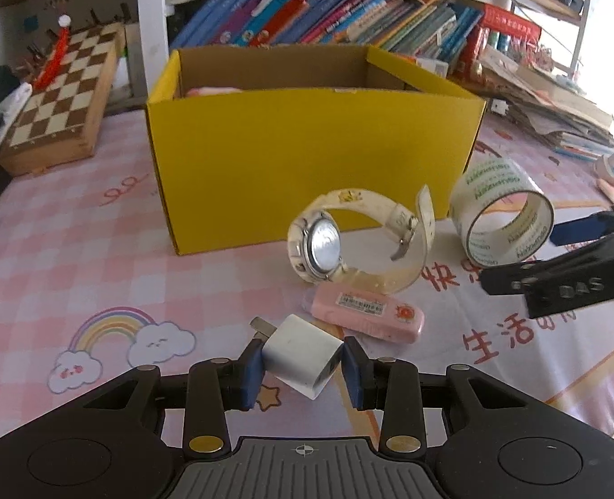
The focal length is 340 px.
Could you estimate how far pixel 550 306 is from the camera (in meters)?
0.123

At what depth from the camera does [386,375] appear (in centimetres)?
9.7

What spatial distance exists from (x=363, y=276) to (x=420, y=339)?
57 millimetres

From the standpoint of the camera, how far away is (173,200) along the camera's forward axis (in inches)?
7.99

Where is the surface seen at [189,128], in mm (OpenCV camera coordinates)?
(-66, -69, 174)

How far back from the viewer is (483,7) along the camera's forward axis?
54.2cm

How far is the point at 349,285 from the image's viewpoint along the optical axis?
0.206m

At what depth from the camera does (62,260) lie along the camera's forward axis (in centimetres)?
22.5

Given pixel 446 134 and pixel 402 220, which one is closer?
pixel 402 220

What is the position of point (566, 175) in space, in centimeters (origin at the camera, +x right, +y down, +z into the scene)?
(42.9, -12.8, 42.6)

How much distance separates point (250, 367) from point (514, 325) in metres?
0.200

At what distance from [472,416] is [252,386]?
0.221ft

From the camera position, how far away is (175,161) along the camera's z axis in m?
0.185

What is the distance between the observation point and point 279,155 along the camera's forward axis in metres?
0.202

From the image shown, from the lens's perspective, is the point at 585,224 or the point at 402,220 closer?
the point at 402,220

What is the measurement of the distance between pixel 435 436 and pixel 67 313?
0.811 ft

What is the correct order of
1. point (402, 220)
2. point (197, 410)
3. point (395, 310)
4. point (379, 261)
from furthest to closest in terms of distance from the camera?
1. point (379, 261)
2. point (395, 310)
3. point (402, 220)
4. point (197, 410)

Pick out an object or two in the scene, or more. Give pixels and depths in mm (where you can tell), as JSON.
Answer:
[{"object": "chessboard box", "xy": [64, 103], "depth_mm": 325}, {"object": "clear tape roll", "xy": [501, 214]}, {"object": "cream wristwatch", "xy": [351, 242], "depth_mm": 260}, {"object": "pink eraser-like case", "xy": [366, 312], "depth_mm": 189}, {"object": "white charger plug", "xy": [302, 358], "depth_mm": 129}]
